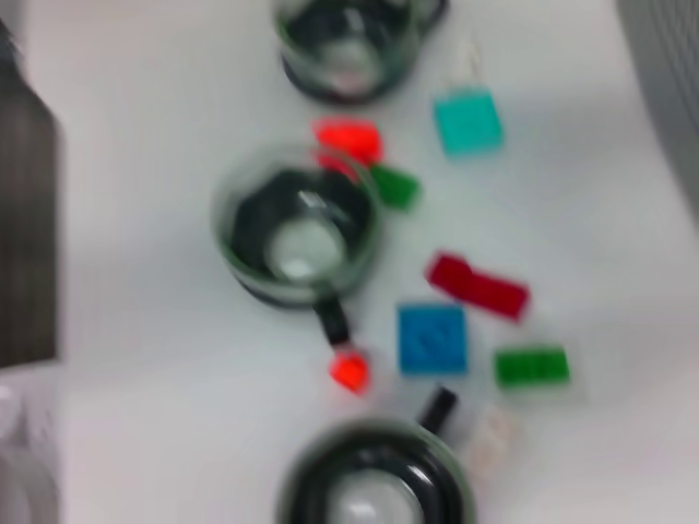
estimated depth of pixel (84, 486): 30 cm.
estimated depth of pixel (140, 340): 32 cm.
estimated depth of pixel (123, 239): 35 cm.
